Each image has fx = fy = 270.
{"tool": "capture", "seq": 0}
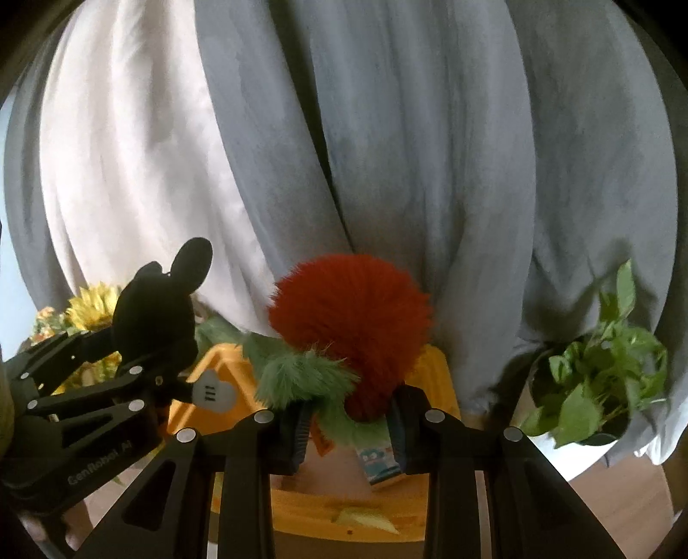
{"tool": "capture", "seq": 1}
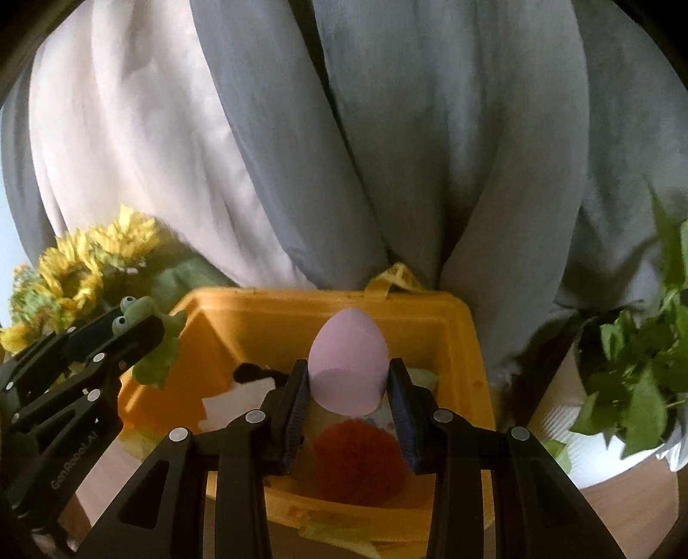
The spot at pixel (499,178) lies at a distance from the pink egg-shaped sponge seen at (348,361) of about 14 cm.
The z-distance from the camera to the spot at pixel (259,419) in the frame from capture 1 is 7 cm.
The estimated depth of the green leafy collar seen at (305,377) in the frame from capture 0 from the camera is 9 cm.
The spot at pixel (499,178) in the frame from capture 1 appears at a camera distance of 13 cm.
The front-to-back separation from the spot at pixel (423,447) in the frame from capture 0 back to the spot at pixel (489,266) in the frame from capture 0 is 14 cm.
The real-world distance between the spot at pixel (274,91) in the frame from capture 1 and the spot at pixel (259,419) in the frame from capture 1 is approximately 19 cm.
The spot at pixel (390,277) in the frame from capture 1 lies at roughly 22 cm from the camera.
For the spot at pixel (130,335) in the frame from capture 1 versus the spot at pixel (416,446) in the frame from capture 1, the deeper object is the spot at pixel (130,335) in the frame from capture 1.
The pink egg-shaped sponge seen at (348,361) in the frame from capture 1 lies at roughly 10 cm from the camera.
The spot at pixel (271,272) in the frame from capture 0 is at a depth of 37 cm.
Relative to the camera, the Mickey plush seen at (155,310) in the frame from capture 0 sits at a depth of 12 cm.
